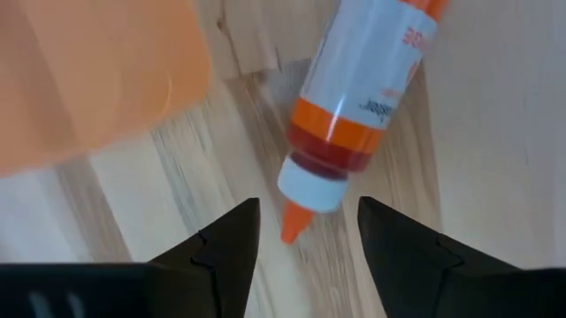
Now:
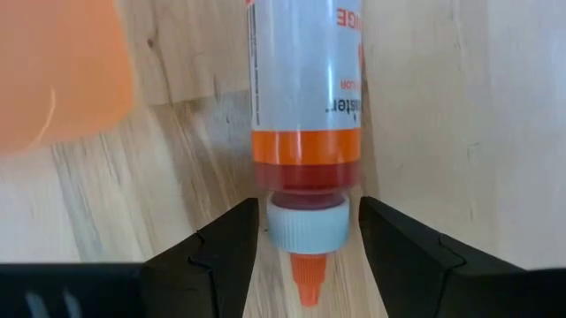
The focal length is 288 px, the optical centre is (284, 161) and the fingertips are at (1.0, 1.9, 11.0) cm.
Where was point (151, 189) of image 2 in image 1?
[229, 151]
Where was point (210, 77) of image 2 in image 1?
[273, 49]
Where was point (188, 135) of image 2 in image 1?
[257, 103]
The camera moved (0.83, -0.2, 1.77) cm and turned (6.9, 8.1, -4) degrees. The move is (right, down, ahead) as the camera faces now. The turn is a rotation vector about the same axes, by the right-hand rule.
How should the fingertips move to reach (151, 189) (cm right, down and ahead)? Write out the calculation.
Same point in image 1: (229, 151)
Lens distortion: small
Corrected for the turn = (229, 151) rotated by (-6.9, -8.1, 4) degrees = (185, 181)
Disparity in x = 185 - 151 = 34 px
Pixels from centre = 185 - 284 = -99 px
Depth = (focal length · move right - pixels from centre · move ahead) / disparity = (288 · 0.83 - (-99) · 1.77) / 34 = (239.04 - (-175.23)) / 34 = 414.27 / 34 = 12.2 cm
Right of the camera = (x - centre x) · depth / focal length = (151 - 284) · 12.2 / 288 = -5.6 cm
Down from the camera = (y - centre y) · depth / focal length = (189 - 161) · 12.2 / 288 = 1.2 cm
From the fingertips = (right, down, depth) - fingertips = (-5.6, 1.2, 12.2) - (1.0, 1.9, 11.0) = (-6.6, -0.7, 1.2) cm
Would closing now pinch that exact spot? no
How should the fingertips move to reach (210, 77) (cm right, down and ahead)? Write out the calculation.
Same point in image 1: (273, 49)
Lens distortion: small
Corrected for the turn = (273, 49) rotated by (-6.9, -8.1, 4) degrees = (239, 84)
Disparity in x = 239 - 210 = 29 px
Pixels from centre = 239 - 284 = -45 px
Depth = (focal length · move right - pixels from centre · move ahead) / disparity = (288 · 0.83 - (-45) · 1.77) / 29 = (239.04 - (-79.65)) / 29 = 318.69 / 29 = 11.0 cm
Right of the camera = (x - centre x) · depth / focal length = (210 - 284) · 11.0 / 288 = -2.8 cm
Down from the camera = (y - centre y) · depth / focal length = (77 - 161) · 11.0 / 288 = -3.2 cm
From the fingertips = (right, down, depth) - fingertips = (-2.8, -3.2, 11.0) - (1.0, 1.9, 11.0) = (-3.8, -5.1, 0.0) cm
Would closing now pinch that exact spot? no
